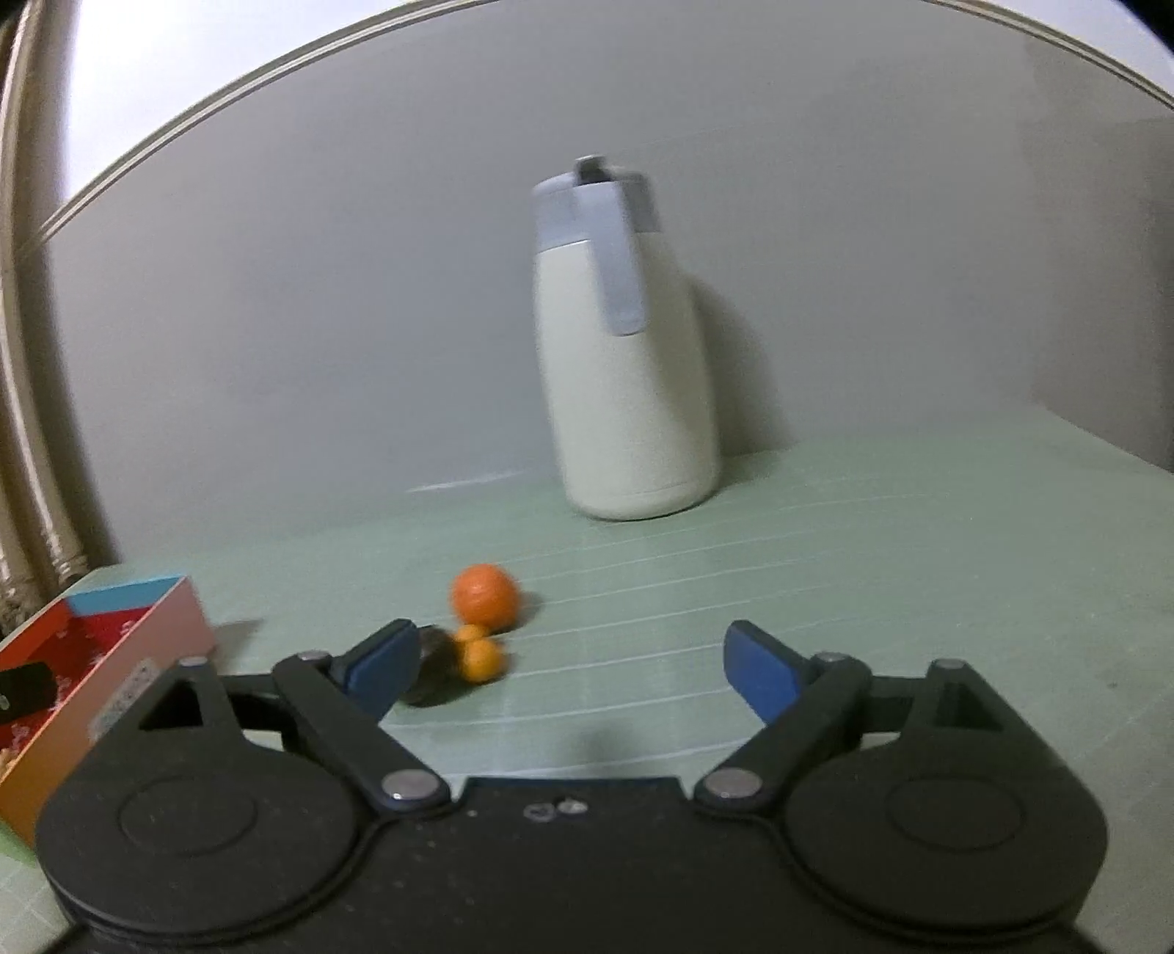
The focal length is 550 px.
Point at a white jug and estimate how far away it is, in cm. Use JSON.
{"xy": [624, 366], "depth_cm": 37.4}
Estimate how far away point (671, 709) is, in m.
0.22
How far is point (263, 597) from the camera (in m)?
0.41
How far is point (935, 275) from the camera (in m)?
0.45
